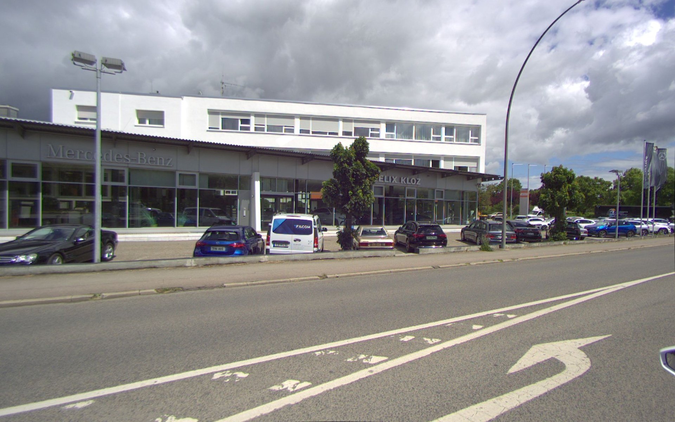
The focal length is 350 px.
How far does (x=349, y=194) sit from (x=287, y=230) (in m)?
3.74

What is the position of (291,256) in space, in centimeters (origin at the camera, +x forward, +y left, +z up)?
(1055, 147, -125)

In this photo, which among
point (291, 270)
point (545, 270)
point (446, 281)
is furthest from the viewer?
point (545, 270)

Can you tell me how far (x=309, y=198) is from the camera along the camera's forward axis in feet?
142

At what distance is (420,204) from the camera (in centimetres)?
4490

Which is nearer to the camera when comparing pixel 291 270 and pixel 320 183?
pixel 291 270

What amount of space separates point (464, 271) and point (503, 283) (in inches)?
68.9

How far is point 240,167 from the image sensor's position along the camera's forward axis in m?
21.8

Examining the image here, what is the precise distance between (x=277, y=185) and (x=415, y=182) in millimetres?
12496

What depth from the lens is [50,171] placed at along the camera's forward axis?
21.5 metres

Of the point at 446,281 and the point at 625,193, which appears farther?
the point at 625,193

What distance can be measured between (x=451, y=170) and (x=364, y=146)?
722 inches

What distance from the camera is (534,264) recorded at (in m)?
10.9

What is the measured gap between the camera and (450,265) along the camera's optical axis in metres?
10.3

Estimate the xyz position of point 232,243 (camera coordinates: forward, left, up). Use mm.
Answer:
(10865, 3380, -889)

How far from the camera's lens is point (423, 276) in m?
8.51

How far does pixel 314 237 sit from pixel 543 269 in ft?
23.1

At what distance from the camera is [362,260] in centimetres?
1056

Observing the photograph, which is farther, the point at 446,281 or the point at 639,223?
the point at 639,223

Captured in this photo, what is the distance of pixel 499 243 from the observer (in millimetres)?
16308

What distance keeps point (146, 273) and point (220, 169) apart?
14400 millimetres

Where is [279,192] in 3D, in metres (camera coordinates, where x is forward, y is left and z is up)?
(23.42, 4.11, 1.35)

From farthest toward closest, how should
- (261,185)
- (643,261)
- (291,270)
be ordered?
(261,185), (643,261), (291,270)
